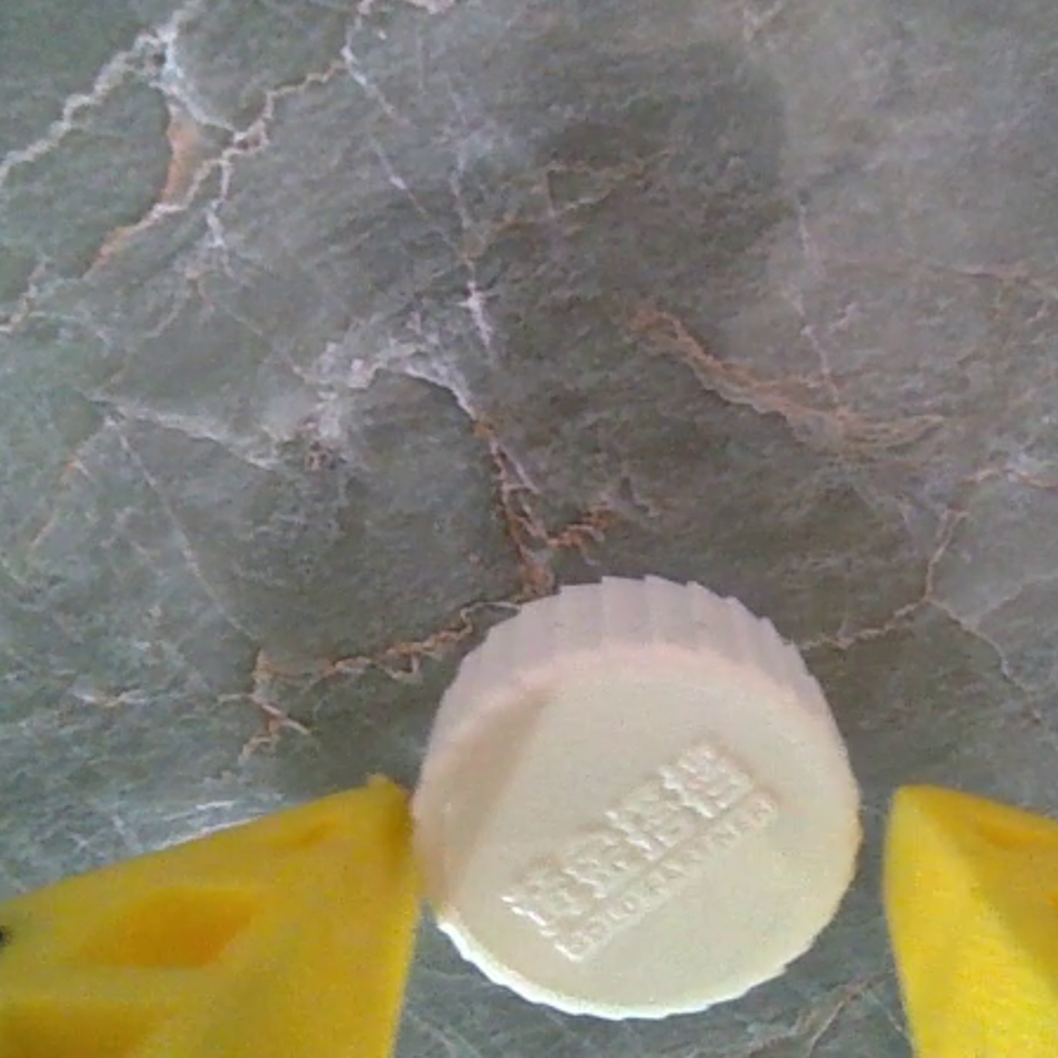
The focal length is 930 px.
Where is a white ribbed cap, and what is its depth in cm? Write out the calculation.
Position in the image: (636, 804)
Edges: (566, 588), (692, 1009)
Apparent size = sqrt((692 - 566)^2 + (1009 - 588)^2) = 439 px
Physical size ≈ 4.1 cm
Depth = focal length * physical size / apparent size = 930 * 4.1 / 439 = 8.7 cm
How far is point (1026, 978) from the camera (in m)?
0.061
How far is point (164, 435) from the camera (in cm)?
8.6
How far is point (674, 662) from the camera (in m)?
0.077
